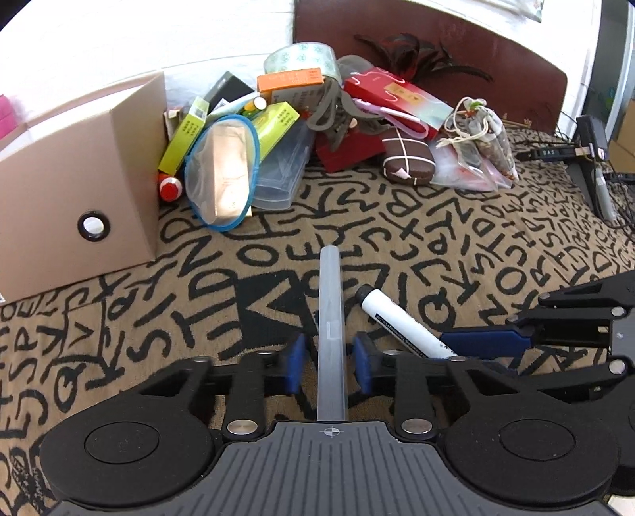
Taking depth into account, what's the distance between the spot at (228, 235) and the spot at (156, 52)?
36 cm.
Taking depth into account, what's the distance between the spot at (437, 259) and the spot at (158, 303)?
21 cm.
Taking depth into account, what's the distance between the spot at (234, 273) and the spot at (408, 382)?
15 cm.
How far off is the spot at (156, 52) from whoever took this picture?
30 cm.
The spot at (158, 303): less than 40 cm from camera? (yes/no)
Yes.
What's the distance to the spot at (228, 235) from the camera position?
23 cm.
